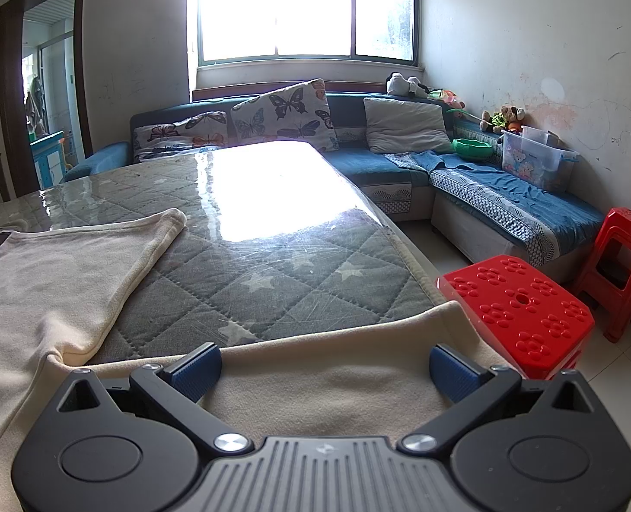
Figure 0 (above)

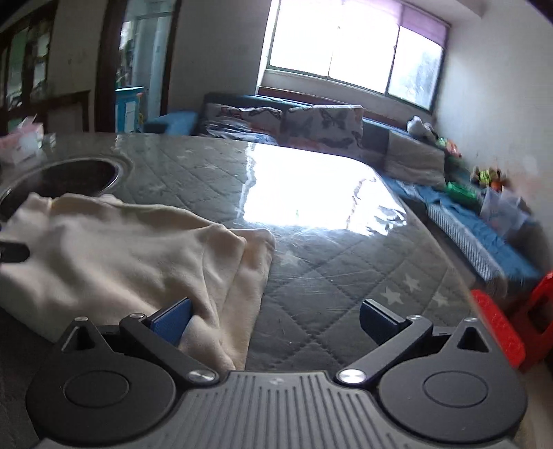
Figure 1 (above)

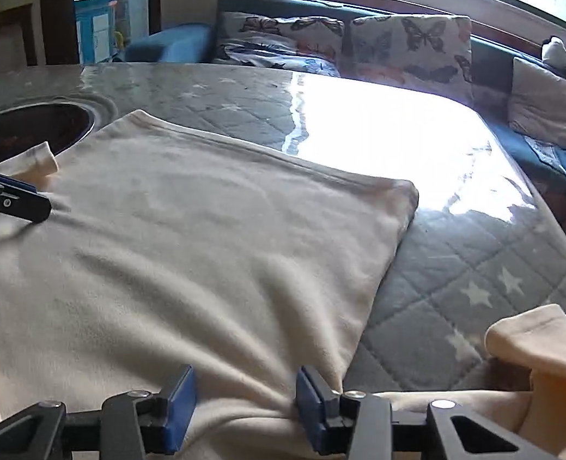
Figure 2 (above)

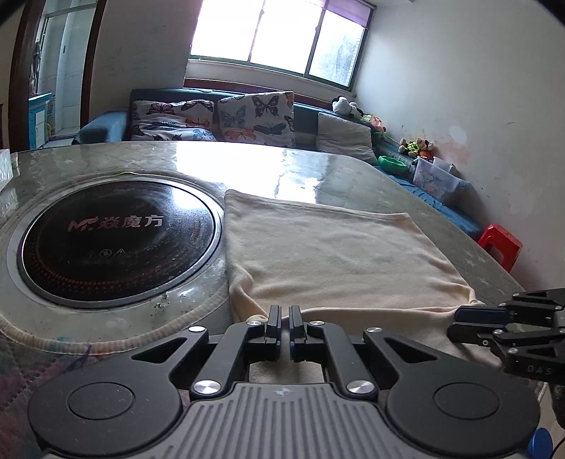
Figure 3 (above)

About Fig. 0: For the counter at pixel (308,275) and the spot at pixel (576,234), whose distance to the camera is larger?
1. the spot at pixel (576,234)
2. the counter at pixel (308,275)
1. the spot at pixel (576,234)
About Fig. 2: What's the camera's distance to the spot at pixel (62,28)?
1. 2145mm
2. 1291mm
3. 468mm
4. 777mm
1. 2145mm
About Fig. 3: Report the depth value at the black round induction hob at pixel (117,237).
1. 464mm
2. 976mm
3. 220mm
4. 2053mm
3. 220mm
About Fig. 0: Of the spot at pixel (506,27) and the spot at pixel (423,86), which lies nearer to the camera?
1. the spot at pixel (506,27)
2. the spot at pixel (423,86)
1. the spot at pixel (506,27)
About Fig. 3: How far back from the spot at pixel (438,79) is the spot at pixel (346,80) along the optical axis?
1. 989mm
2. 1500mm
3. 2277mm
1. 989mm
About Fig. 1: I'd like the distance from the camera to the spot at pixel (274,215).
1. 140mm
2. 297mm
2. 297mm
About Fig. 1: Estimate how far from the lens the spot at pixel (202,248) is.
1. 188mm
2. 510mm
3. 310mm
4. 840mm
1. 188mm
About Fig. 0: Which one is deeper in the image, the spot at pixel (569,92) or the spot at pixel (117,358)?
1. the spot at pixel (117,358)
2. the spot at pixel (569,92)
2. the spot at pixel (569,92)
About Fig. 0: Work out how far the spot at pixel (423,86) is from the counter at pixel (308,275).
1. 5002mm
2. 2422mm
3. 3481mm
2. 2422mm
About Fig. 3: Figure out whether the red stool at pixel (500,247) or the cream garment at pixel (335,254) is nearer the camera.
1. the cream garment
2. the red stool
1. the cream garment
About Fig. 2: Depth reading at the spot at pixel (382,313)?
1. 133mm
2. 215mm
2. 215mm
